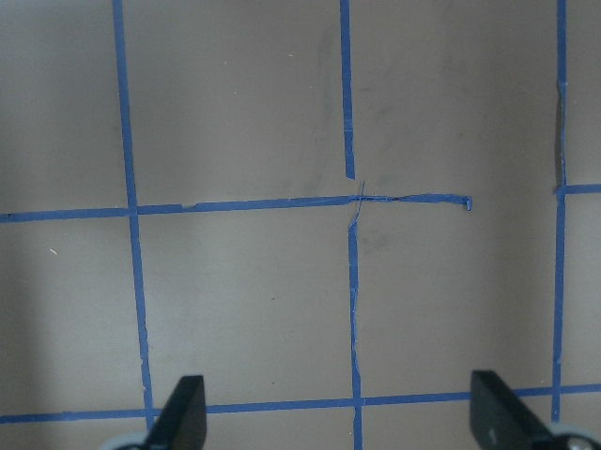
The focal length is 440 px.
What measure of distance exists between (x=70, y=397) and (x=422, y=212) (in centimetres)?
46.2

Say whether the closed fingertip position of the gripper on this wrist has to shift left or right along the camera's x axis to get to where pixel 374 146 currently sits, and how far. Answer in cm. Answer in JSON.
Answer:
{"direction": "right", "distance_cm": 6.8}

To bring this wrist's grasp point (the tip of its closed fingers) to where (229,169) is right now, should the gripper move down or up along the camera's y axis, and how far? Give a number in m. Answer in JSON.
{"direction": "up", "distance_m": 0.121}

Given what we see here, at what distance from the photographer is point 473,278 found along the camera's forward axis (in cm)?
50.2

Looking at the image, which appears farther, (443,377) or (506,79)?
(443,377)

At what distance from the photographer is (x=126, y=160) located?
480mm

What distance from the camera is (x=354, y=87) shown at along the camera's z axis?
1.557 feet

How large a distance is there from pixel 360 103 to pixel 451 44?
0.382 ft

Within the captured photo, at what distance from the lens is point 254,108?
0.476 meters

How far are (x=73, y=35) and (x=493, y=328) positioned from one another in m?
0.571

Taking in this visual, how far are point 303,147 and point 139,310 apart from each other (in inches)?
10.39

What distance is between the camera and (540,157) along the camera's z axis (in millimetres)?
487

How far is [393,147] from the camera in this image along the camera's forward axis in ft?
1.584

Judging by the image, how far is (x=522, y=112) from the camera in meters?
0.481

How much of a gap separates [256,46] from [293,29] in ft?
0.141

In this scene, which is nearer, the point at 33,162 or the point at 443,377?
the point at 33,162

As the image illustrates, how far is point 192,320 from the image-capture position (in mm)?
502

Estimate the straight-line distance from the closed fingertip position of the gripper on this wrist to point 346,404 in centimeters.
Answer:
39.1

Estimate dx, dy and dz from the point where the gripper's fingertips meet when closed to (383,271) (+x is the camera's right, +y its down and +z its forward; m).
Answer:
(0.081, -0.006, 0.339)

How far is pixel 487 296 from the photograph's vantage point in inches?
19.87

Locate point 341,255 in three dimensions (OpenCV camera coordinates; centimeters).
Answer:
(4.5, 3.3, 49.6)

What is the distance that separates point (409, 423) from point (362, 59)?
1.393ft

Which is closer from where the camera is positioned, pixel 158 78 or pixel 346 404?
pixel 158 78

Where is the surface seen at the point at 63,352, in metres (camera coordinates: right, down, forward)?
(-0.276, 0.147, 0.504)

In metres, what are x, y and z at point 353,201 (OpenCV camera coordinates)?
(0.058, -0.028, 0.489)
